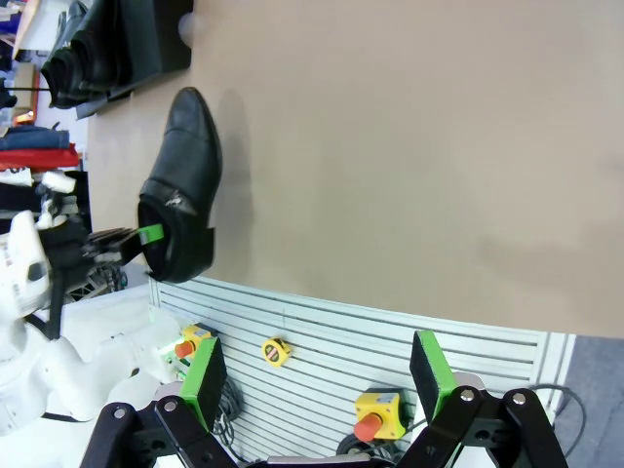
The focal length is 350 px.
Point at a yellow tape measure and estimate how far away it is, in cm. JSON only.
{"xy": [276, 351], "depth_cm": 70.5}
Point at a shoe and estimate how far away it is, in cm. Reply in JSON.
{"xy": [178, 192], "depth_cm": 43.6}
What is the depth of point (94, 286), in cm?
300.2
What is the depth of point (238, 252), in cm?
55.1
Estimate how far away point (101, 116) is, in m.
0.783
